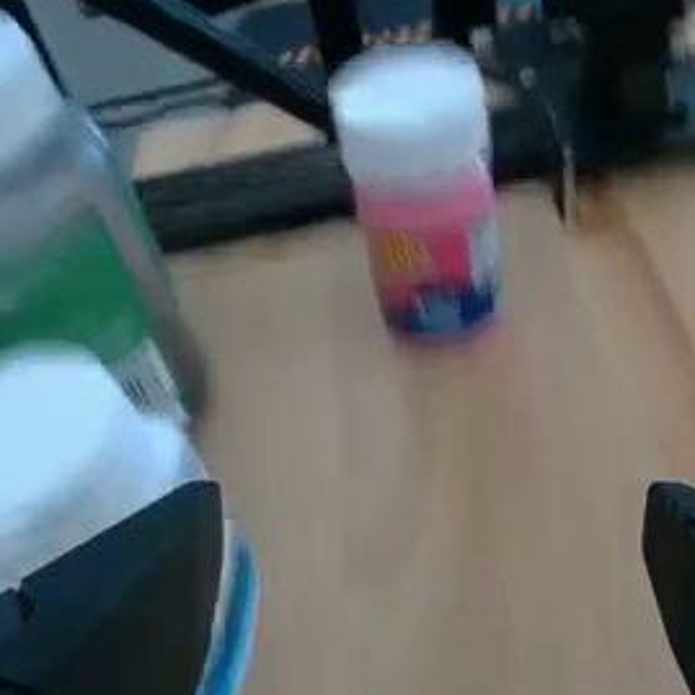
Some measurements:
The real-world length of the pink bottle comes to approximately 8.1 cm.
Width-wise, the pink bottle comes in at 3.7 cm.
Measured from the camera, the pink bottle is 20.6 cm away.
